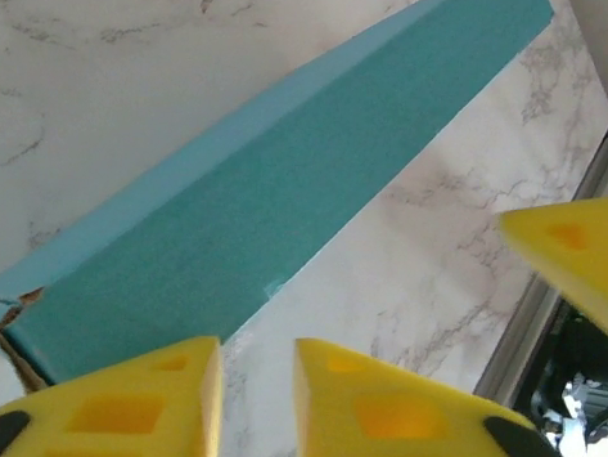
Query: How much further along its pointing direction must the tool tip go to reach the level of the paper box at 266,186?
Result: 28 millimeters.
